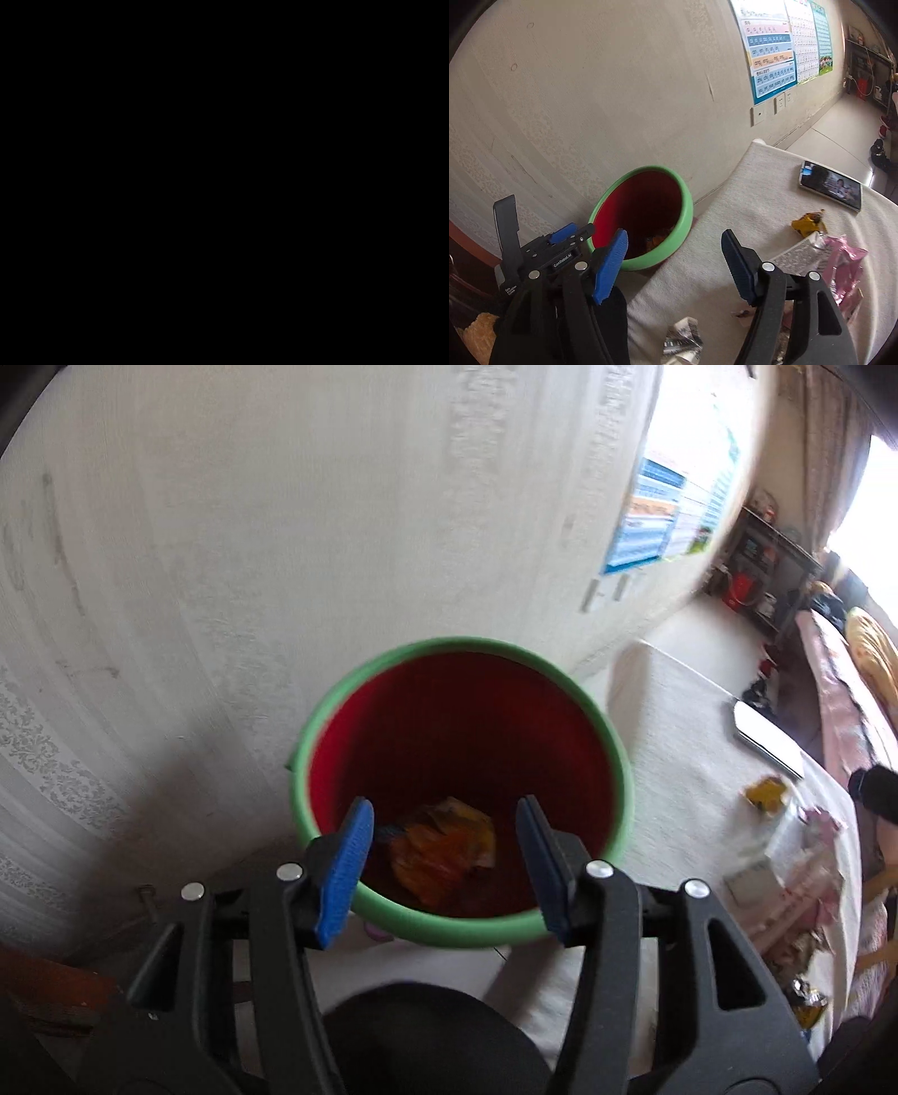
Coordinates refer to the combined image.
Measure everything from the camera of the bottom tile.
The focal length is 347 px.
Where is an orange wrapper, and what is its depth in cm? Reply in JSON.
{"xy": [449, 848], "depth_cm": 38.3}
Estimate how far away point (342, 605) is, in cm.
32.2
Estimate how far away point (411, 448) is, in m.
0.237
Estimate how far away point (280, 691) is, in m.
0.341
